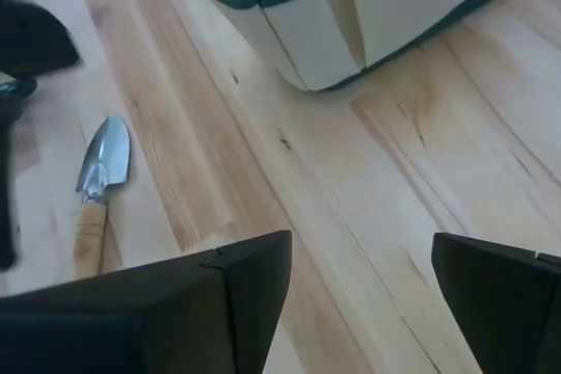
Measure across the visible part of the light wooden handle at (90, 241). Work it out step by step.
True size: about 2.0 cm
Edge pixels: (74, 239), (102, 243)
Size in pixels = sqrt((102 - 74)^2 + (243 - 239)^2) = 28 px
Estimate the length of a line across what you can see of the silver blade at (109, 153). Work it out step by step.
True size: about 6.8 cm
Edge pixels: (97, 196), (120, 118)
Size in pixels = sqrt((120 - 97)^2 + (196 - 118)^2) = 81 px
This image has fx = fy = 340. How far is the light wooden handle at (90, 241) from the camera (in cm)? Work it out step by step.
Distance = focal length * true size / size in pixels = 340 * 2.0 / 28 = 24.3 cm
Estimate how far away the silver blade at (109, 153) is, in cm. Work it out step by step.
Distance = focal length * true size / size in pixels = 340 * 6.8 / 81 = 28.5 cm
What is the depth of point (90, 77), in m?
0.30
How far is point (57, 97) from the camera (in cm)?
30.7
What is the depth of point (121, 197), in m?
0.26
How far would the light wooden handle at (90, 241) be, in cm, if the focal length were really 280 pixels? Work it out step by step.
Distance = focal length * true size / size in pixels = 280 * 2.0 / 28 = 20.0 cm
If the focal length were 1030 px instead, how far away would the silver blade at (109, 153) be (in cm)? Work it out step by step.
Distance = focal length * true size / size in pixels = 1030 * 6.8 / 81 = 86.5 cm
